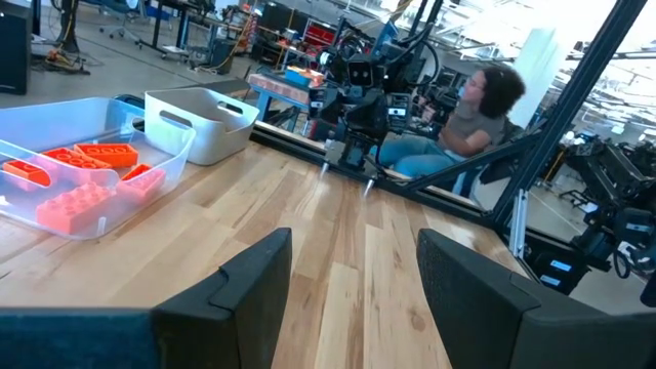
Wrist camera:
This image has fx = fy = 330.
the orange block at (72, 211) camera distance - 30.0 centimetres
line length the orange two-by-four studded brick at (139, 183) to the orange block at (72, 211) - 7.0 centimetres
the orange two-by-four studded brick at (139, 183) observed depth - 35.9 centimetres
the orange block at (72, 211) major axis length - 6.8 centimetres
